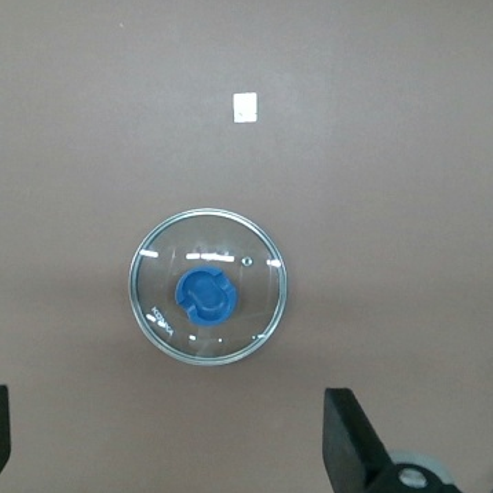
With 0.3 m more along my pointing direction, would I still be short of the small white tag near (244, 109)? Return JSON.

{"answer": true}

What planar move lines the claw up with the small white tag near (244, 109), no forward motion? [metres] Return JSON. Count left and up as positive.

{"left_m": -0.054, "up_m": 0.119}

